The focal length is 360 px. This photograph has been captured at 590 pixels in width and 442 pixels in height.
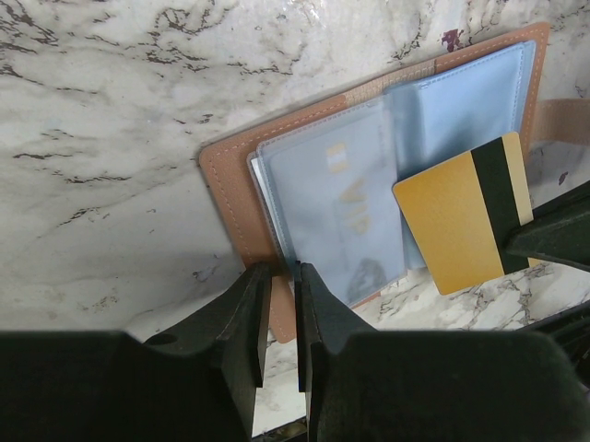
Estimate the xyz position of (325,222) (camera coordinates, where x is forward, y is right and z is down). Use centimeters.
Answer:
(14.7, 1.1, -0.1)

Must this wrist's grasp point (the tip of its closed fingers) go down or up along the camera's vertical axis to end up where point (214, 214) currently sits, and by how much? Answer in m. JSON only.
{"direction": "up", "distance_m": 0.023}

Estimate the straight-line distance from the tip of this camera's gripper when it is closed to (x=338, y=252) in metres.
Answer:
0.027

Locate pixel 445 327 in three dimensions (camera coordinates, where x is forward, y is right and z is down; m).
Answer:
(0.251, 0.103, 0.071)

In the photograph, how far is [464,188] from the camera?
159 millimetres

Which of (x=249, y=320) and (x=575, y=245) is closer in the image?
(x=249, y=320)

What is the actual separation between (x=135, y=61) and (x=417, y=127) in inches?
4.13

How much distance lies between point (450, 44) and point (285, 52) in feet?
0.255

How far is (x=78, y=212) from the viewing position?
11.2 centimetres

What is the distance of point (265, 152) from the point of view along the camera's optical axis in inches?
4.96

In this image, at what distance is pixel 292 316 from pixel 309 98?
0.098 meters

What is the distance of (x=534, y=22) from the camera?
0.556 ft

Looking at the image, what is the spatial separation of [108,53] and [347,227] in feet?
0.341

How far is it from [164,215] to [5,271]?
1.94 inches

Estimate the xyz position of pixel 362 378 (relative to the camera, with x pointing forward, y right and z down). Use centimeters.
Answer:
(3.1, 0.6, 1.3)

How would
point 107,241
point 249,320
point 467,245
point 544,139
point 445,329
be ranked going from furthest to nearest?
point 445,329
point 544,139
point 467,245
point 107,241
point 249,320

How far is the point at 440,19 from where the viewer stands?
0.474 feet

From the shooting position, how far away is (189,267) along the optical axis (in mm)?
139

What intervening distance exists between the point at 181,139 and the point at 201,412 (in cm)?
8.7

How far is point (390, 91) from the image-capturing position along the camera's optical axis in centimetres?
14.2

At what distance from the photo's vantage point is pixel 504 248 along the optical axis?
180 mm

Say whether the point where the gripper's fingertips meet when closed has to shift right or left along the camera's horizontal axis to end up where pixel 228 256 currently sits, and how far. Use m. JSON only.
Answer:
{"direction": "left", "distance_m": 0.021}

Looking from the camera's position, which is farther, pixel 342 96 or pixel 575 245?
pixel 575 245

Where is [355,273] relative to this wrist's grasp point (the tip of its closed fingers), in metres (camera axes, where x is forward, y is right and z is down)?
(0.018, 0.033, 0.003)

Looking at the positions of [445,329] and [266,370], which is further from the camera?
[445,329]

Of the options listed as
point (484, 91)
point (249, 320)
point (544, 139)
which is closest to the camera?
point (249, 320)

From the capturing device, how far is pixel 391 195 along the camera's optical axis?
0.159 meters
